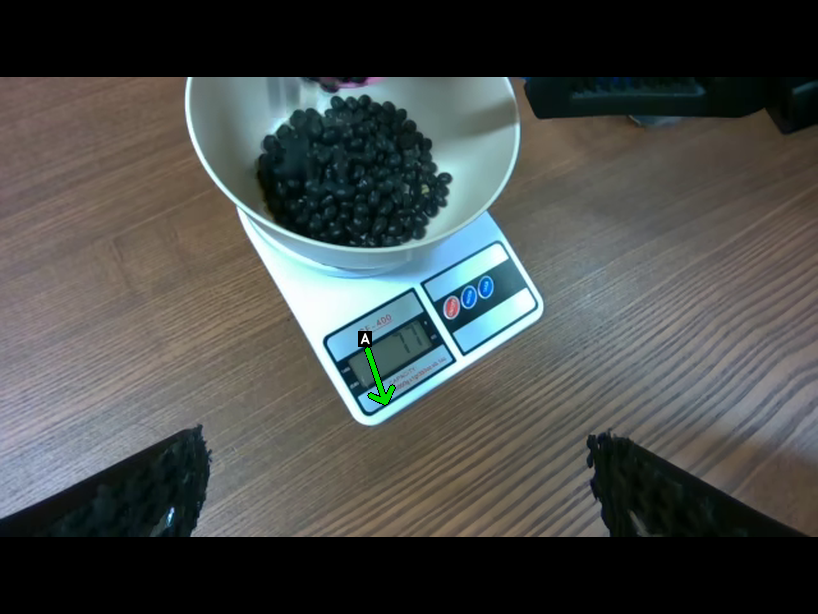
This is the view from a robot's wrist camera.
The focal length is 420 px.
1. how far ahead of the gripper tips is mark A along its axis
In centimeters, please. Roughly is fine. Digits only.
13
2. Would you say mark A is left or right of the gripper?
left
